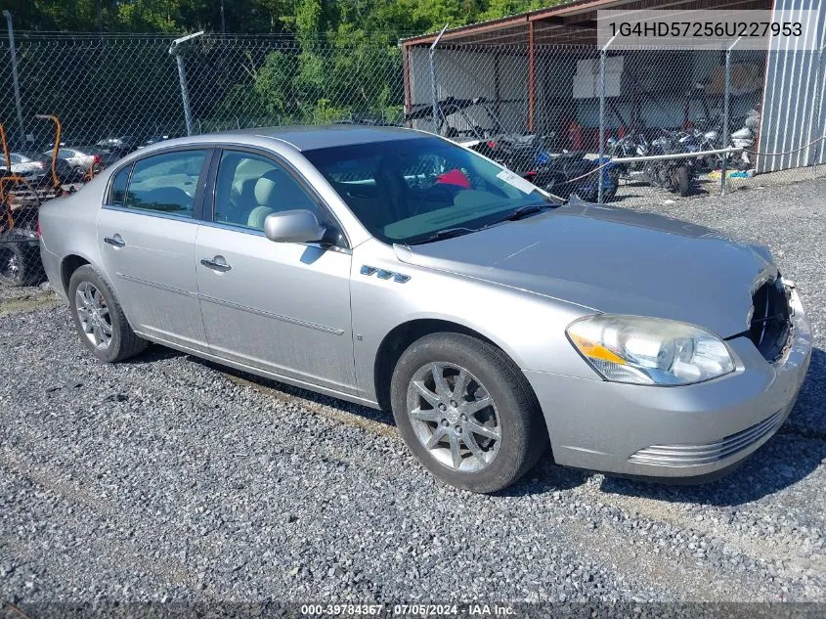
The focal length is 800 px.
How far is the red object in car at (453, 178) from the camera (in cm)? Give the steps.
Opposite edges: (436, 178), (470, 184)
Physical size: about 20.1 cm
Size in the image = sqrt((470 - 436)^2 + (184 - 178)^2) = 35 px
Distance from the camera = focal length * physical size / size in the image = 800 * 20.1 / 35 = 459.4 cm
